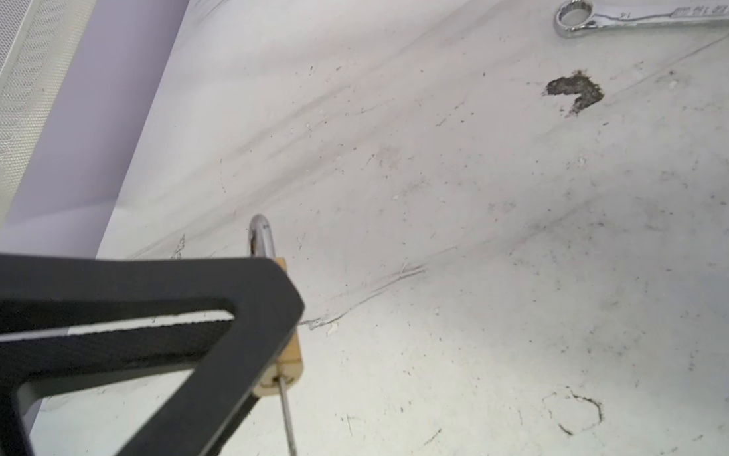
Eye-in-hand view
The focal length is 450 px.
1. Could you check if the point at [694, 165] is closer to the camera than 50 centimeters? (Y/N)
Y.
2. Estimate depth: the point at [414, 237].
30.7 centimeters.
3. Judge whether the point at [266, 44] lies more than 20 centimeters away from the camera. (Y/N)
Y.
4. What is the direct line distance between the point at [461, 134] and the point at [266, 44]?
27.0 centimeters.
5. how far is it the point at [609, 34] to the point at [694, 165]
9.2 centimeters.
